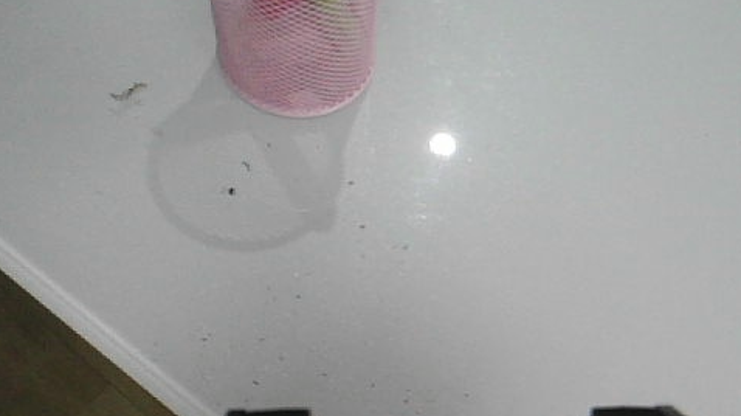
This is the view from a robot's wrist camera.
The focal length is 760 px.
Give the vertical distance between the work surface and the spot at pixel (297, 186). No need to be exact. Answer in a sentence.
Measured up from the work surface, the spot at pixel (297, 186) is at 0 cm.
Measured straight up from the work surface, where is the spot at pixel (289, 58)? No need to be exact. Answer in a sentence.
The spot at pixel (289, 58) is 4 cm above the work surface.
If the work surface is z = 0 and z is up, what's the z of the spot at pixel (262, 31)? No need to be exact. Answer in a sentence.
Relative to the work surface, the height of the spot at pixel (262, 31) is 6 cm.
